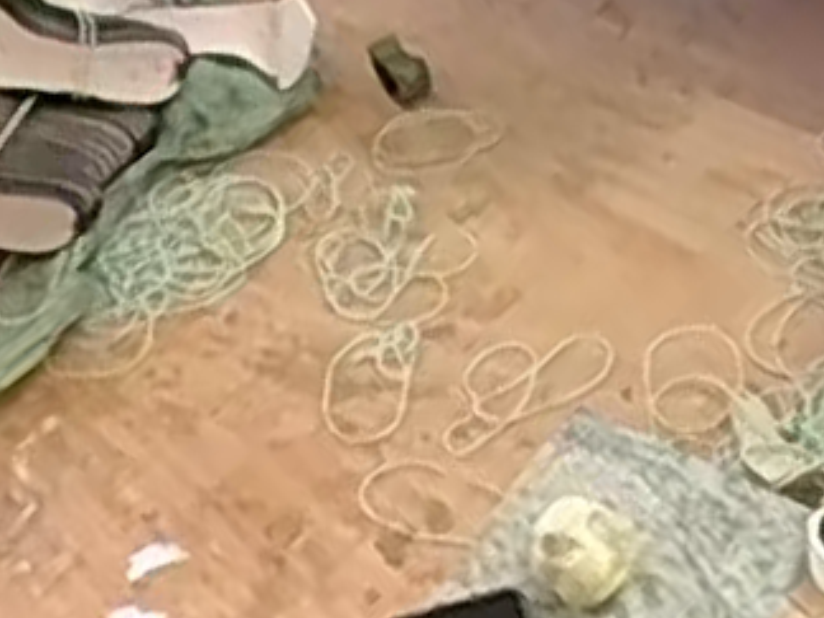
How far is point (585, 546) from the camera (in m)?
0.822
